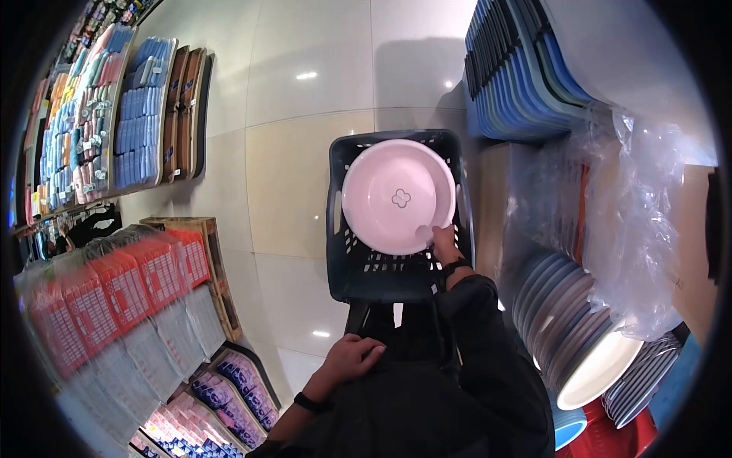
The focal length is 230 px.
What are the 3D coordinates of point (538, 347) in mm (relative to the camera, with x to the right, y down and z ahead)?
(461, 325, 433)

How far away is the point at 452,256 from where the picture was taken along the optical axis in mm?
511

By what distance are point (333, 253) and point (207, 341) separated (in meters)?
1.371

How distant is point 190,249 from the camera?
3.718ft

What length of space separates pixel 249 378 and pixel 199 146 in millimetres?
1768

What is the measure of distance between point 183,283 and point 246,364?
0.866m

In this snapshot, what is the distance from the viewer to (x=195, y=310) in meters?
1.140

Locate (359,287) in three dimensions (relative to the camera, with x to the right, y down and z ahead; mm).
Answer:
(-22, 181, 673)

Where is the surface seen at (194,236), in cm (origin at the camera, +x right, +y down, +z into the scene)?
(-107.5, 6.8, 117.8)

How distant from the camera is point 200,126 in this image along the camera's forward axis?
115.3 centimetres

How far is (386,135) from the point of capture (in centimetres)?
65.3

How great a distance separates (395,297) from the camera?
2.007ft

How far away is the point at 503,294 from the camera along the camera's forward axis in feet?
2.484

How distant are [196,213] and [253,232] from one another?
576 millimetres

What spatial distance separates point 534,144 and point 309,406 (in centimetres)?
85.3

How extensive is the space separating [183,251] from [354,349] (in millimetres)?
1278

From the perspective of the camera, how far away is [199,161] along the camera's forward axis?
1223 millimetres

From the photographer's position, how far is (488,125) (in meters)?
0.602
